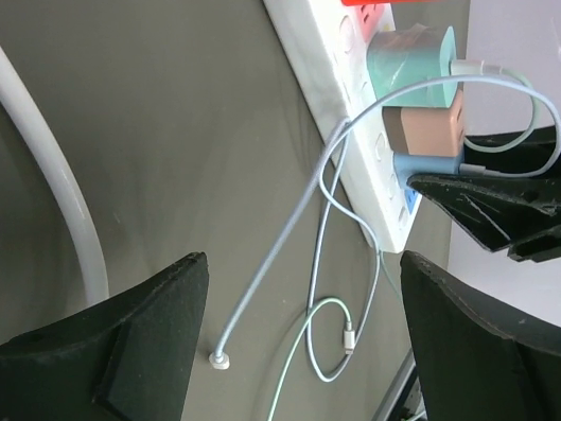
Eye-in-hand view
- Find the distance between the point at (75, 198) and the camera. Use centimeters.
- 12.8 centimeters.
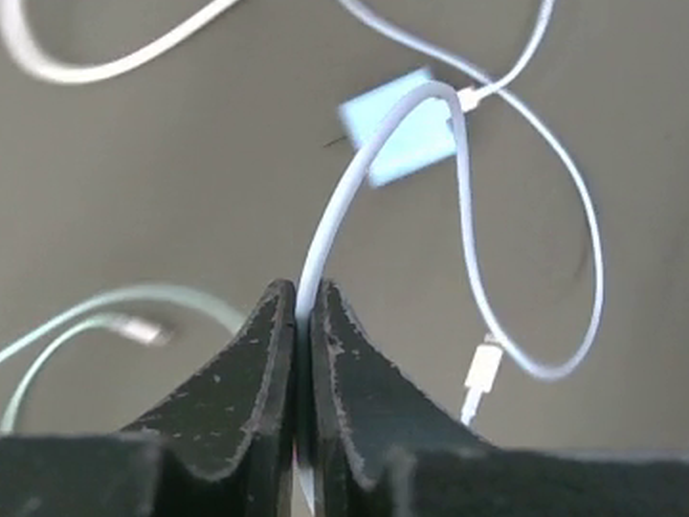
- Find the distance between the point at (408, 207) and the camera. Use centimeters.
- 36.3 centimeters.
